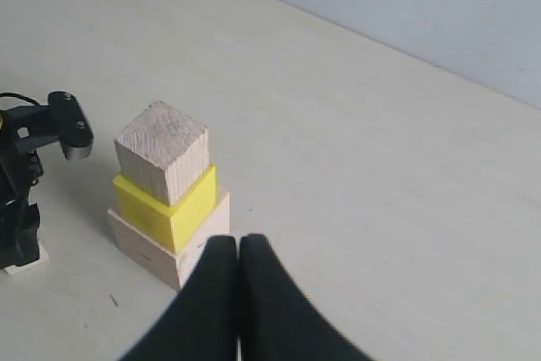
**Question:** For horizontal centring in the photo, must the tan cube @ (163, 154) travel left or right? Answer in JSON.
**Answer:** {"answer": "right"}

**Question:** Is the tan cube @ (163, 154) less than 2 in wide from edge to edge? Answer in JSON.
**Answer:** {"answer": false}

**Question:** Given the location of the yellow cube @ (172, 224), what camera-frame translation (left/right, up/down, forward/back) would bring the tan cube @ (163, 154) to it? (Unit: inches) Count right and up and forward as positive. Answer in JSON.
**Answer:** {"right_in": 0.1, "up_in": -2.2, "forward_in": 1.4}

